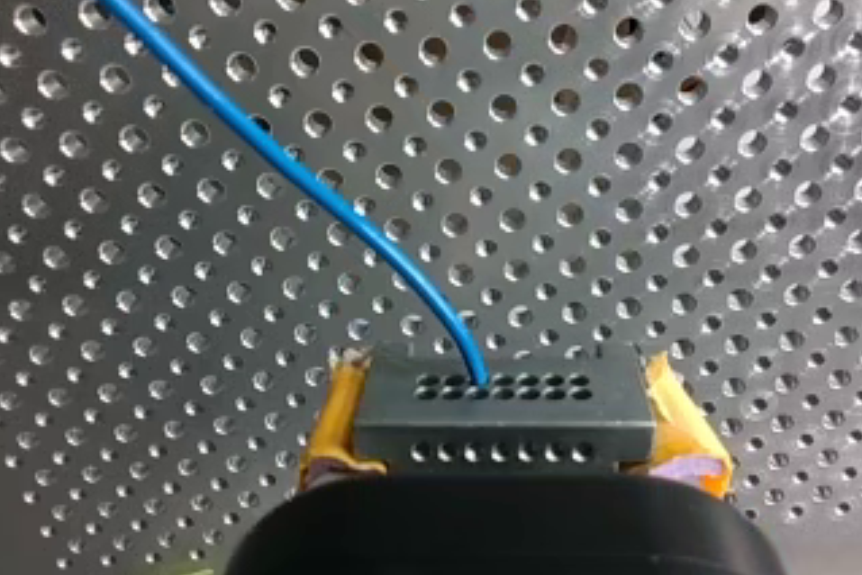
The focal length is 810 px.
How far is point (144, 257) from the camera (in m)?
0.288
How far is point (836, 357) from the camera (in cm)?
31.3
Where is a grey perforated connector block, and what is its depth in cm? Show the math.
Location: (558, 419)
Edge pixels: (360, 410), (649, 410)
Span in the image = 649 − 360 = 289 px
Real span ≈ 4.0 cm
Distance = focal length × real span ÷ span in the image = 810 × 4.0 ÷ 289 = 11.2 cm
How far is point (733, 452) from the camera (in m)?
0.337
